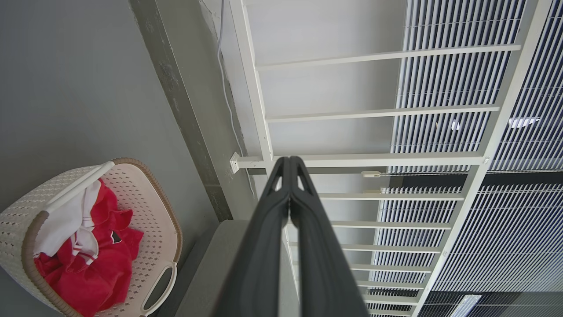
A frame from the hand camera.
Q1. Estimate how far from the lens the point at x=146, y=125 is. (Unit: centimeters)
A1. 59.0

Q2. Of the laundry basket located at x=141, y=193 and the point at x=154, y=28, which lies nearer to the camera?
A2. laundry basket located at x=141, y=193

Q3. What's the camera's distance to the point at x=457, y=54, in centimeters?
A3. 66.0

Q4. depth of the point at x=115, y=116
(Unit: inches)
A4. 19.6

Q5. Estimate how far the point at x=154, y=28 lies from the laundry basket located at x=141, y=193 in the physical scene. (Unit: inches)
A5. 17.2

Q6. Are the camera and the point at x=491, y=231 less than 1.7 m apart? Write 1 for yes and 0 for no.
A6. 1

